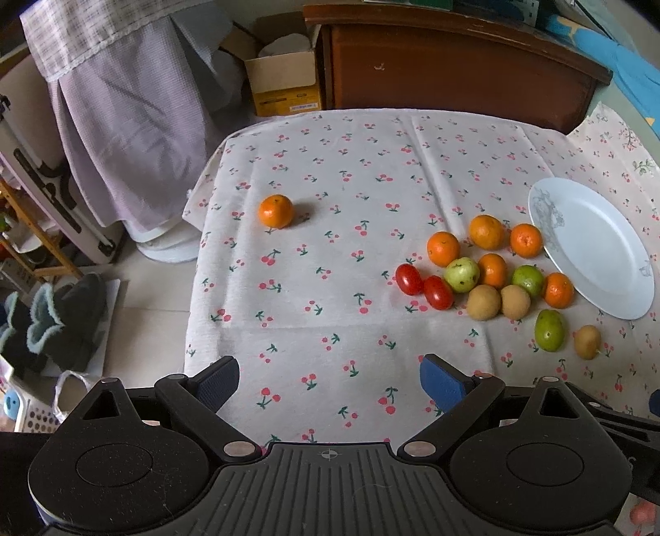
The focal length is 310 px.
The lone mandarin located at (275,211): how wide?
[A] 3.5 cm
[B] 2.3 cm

[A]

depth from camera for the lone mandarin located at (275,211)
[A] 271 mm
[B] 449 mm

[A]

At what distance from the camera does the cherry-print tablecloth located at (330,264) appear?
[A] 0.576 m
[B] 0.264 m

[B]

